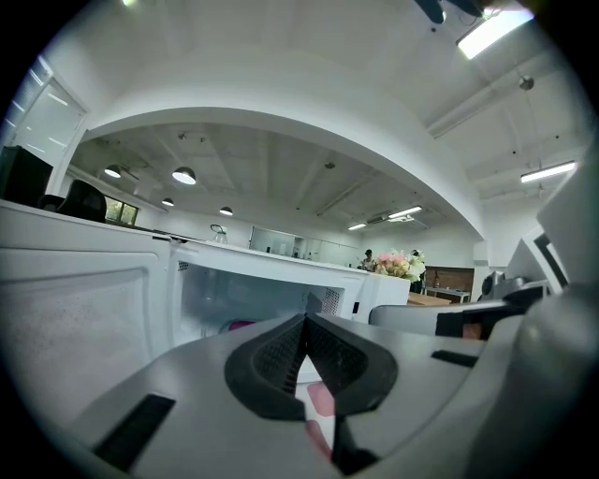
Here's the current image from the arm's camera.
does pixel (406,170) sit further than 80 centimetres away from the lens
Reply YES or NO.
Answer:
YES
does pixel (395,298) sit further than 11 centimetres away from the lens
Reply YES or NO.
Answer:
YES
does pixel (259,247) sit further than 1000 centimetres away from the lens
Reply YES or NO.
Answer:
NO
does pixel (239,240) sit further than 300 centimetres away from the lens
Reply YES or NO.
Answer:
YES
does pixel (330,137) sit further than 50 centimetres away from the lens
Reply YES or NO.
Answer:
YES
does pixel (223,146) sit further than 580 centimetres away from the lens
Reply YES or NO.
Answer:
NO
I'm wondering how far pixel (330,137) is from pixel (239,240). Give it in cm.
Answer:
Somewhere around 458 centimetres.
